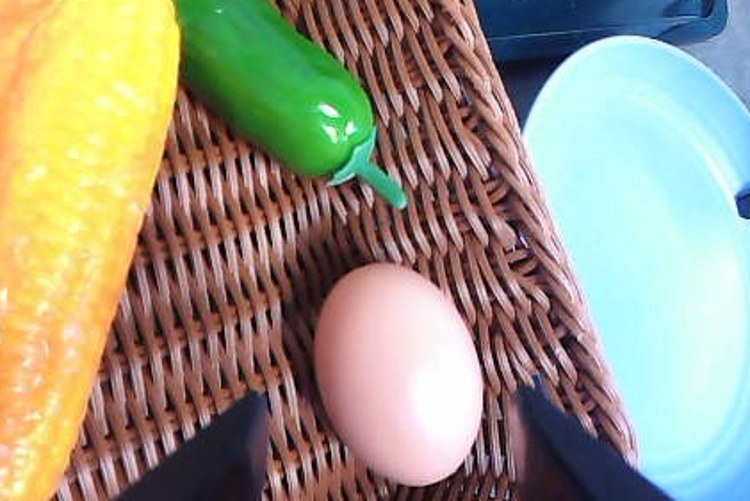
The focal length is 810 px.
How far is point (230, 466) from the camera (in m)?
0.100
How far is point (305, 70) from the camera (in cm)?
21.4
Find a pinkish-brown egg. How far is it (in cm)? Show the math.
Pixel: (396, 357)
Edge pixels: (399, 266), (399, 482)
Span in the image = 482 - 266 = 216 px
Actual span ~ 5.7 cm
Depth = focal length * actual span / span in the image = 810 * 5.7 / 216 = 21.4 cm
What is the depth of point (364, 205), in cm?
24.8
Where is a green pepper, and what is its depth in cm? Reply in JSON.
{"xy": [277, 86], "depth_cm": 21.2}
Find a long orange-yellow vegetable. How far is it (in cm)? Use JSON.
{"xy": [47, 127], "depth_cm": 16.0}
